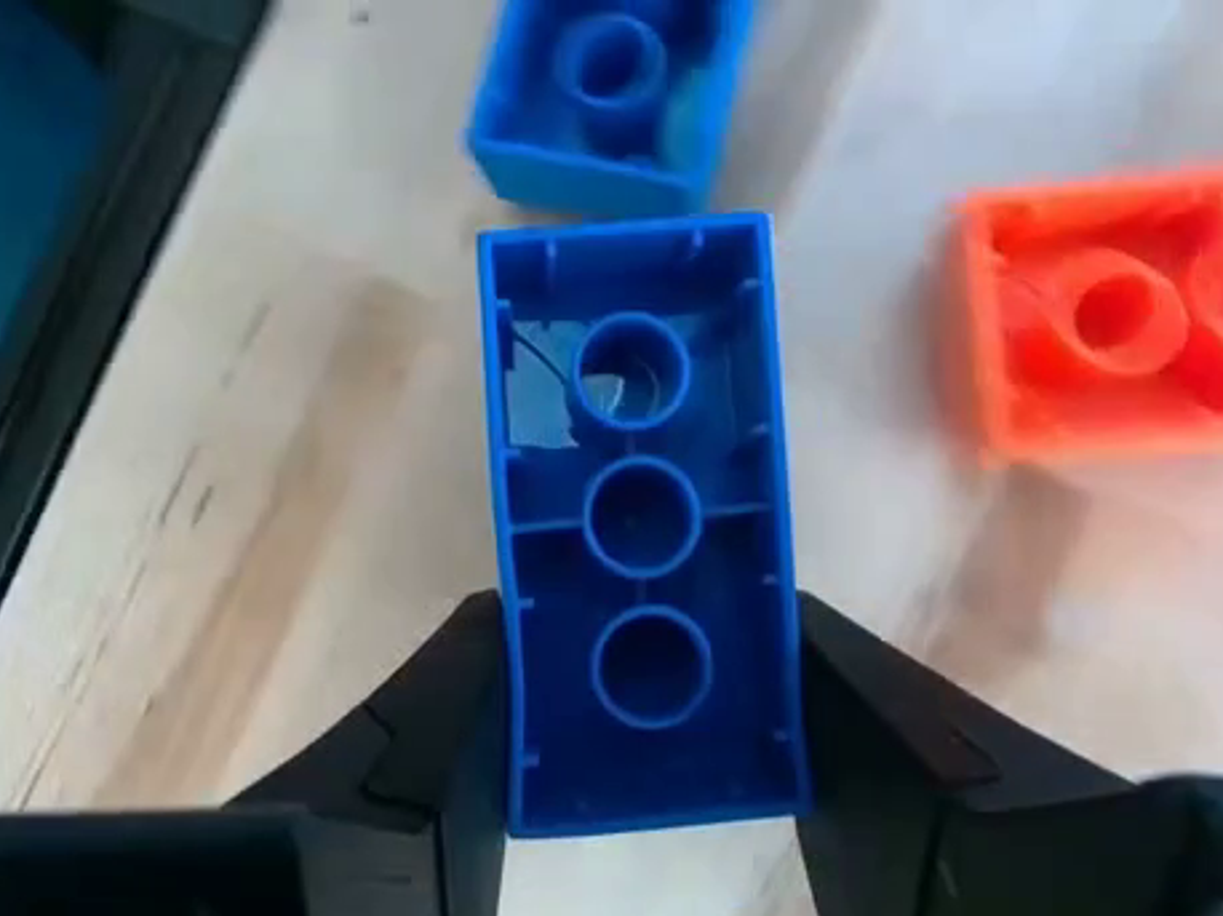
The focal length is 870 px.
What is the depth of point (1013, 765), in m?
0.064
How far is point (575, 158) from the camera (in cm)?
11.1
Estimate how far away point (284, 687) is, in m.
0.137
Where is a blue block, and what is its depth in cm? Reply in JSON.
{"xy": [626, 305], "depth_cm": 10.0}
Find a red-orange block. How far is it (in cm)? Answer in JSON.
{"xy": [1176, 295], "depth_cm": 10.2}
